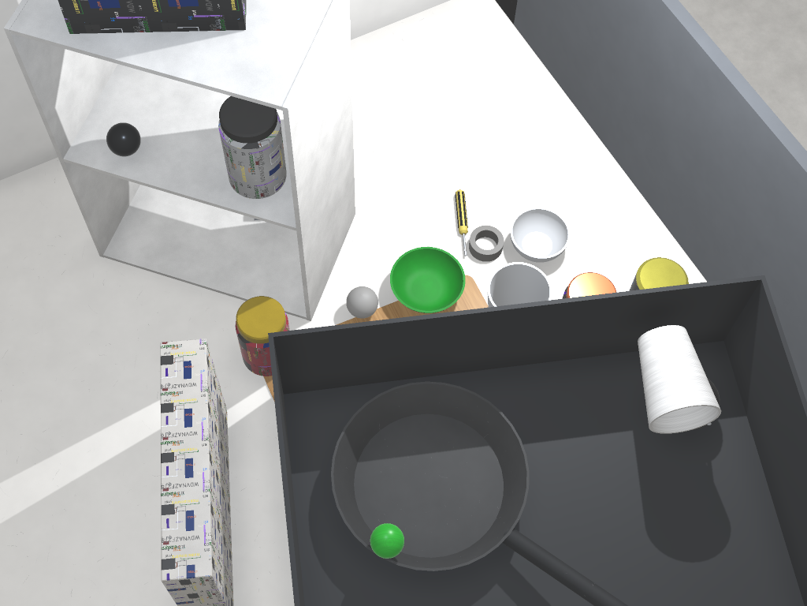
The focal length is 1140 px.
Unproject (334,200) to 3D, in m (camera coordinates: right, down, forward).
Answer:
(-0.088, -0.131, 1.446)

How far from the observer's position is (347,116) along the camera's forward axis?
1.382 meters

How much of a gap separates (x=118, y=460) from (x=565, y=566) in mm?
566

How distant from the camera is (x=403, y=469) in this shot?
4.660 feet

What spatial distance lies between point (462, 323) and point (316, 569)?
0.342 m

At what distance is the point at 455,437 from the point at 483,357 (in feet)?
0.353

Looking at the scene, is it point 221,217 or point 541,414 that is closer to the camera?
point 541,414

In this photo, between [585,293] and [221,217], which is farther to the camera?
[221,217]

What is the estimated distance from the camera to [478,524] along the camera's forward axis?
1.389 m

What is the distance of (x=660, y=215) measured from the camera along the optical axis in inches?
70.43

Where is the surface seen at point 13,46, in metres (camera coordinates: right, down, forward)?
(-0.406, -0.266, 1.182)

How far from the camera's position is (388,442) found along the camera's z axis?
1.437m

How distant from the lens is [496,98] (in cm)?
170.8

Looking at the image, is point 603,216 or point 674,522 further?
point 603,216

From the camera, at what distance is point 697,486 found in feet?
4.667

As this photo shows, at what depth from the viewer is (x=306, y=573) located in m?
1.361

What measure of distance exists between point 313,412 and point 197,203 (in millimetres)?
359
